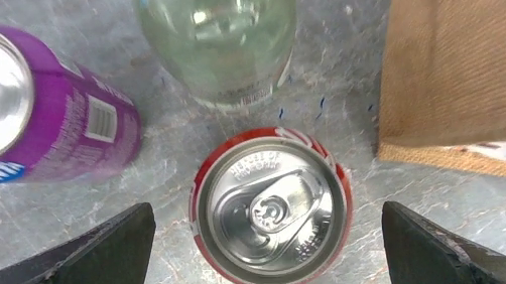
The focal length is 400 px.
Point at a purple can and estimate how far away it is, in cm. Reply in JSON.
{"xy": [29, 111], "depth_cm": 14.4}
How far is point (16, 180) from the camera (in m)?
0.16
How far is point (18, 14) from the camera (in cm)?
25.9
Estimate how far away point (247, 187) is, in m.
0.14
